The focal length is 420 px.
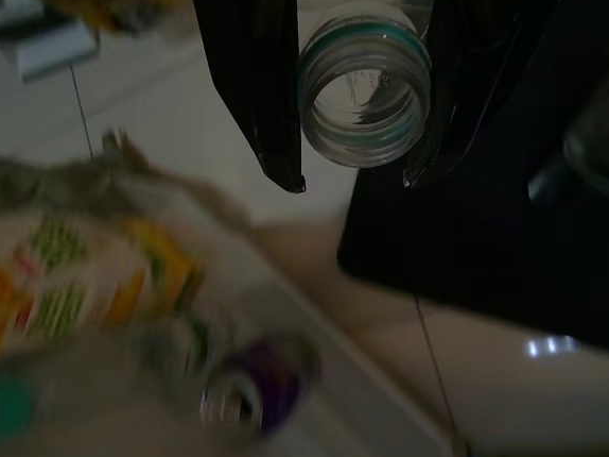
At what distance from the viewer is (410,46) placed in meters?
0.08

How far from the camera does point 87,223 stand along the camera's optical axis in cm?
34.9

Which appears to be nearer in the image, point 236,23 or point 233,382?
point 236,23

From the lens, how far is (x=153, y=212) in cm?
42.8

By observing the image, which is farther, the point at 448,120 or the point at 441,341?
the point at 441,341

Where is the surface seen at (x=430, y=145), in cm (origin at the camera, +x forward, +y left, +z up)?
(9.1, -2.7, 1.8)

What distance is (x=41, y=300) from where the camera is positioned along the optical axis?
0.923 feet

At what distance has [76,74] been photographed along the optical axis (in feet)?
3.22

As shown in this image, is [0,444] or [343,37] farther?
[0,444]

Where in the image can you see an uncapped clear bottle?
(363, 86)

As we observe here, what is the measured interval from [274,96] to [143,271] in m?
0.31

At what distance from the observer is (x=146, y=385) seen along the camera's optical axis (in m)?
0.34

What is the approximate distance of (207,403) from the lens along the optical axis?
310 mm

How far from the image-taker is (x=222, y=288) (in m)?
0.42

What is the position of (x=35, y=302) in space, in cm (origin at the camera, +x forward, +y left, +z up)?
(27.8, 17.4, -4.8)

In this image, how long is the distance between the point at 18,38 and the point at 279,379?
1035mm

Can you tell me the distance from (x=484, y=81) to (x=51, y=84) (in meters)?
1.17

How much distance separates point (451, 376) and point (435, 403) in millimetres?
53
